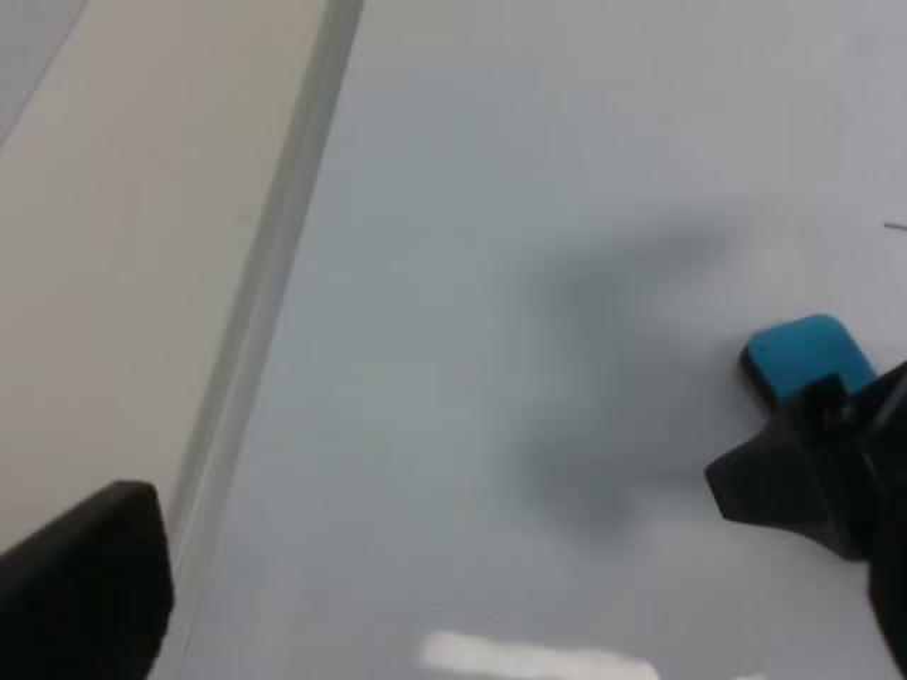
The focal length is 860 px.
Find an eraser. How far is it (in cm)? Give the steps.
Location: (807, 359)
Edges: (748, 377), (857, 347)
Span in the image = sqrt((857 - 748)^2 + (377 - 347)^2) = 113 px
Physical span: about 4.6 cm
Depth = focal length * physical span / span in the image = 860 * 4.6 / 113 = 35.0 cm
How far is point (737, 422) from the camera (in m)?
0.37
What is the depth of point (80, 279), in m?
0.40
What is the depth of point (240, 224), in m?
0.42
